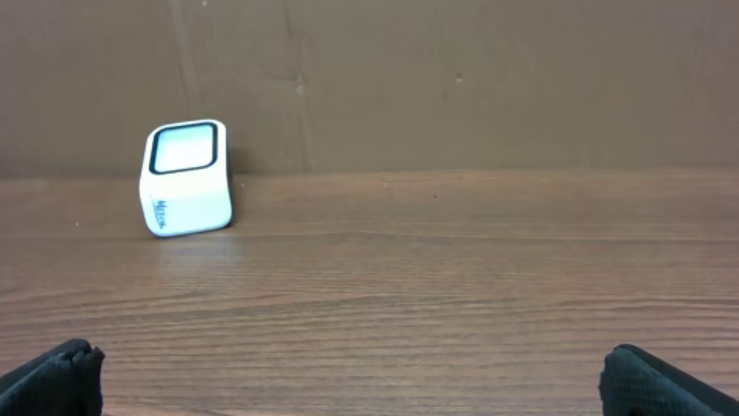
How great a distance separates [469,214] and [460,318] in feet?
0.542

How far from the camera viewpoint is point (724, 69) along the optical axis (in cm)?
53.2

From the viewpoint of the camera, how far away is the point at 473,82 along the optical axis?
57.6 centimetres

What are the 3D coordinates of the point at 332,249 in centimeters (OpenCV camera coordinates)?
(-3.5, 4.0, 48.4)

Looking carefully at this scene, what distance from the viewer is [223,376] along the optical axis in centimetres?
34.9

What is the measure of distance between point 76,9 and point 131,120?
14.9 centimetres

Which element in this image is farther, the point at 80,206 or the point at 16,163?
the point at 16,163

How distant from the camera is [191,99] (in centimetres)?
63.6

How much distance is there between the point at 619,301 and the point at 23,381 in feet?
1.312

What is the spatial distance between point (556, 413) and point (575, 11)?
41.6 cm

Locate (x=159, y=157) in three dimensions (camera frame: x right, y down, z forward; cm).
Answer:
(-22.9, -5.5, 53.6)

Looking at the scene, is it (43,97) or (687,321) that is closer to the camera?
(687,321)

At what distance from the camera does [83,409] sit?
0.091m

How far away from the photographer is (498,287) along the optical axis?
1.359 feet

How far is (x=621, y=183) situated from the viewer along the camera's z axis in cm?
55.9

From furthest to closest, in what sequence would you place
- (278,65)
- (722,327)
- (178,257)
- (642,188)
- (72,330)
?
(278,65) → (642,188) → (178,257) → (72,330) → (722,327)

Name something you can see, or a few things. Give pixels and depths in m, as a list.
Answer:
- brown cardboard wall [493, 36]: 0.549 m

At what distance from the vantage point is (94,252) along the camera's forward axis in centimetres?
51.2
